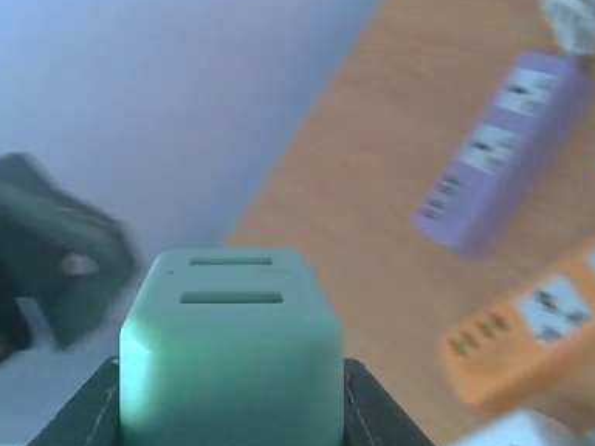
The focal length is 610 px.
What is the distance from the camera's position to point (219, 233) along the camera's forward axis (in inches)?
30.29

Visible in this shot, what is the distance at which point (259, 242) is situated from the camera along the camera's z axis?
659mm

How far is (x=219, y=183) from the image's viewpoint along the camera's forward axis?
0.739 m

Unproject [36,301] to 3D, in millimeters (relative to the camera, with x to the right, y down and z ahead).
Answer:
(-87, 26, 198)

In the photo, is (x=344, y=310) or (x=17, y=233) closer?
(x=17, y=233)

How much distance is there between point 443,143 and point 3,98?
1.394 ft

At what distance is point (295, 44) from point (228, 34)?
0.282 feet

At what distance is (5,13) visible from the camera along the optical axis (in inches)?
21.44

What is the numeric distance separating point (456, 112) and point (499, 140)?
3.54 inches

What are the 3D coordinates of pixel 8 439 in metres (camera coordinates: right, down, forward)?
(-0.357, 0.268, 0.737)

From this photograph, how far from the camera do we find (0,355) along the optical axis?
20.2cm

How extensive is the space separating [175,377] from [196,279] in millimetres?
16

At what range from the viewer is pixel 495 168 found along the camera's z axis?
0.450 m

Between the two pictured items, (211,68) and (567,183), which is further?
(211,68)

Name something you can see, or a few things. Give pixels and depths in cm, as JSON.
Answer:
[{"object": "purple strip", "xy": [502, 152], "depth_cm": 45.0}]

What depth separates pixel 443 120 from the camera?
544 millimetres

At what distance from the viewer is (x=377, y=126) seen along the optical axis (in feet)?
1.980

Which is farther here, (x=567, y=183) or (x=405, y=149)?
(x=405, y=149)
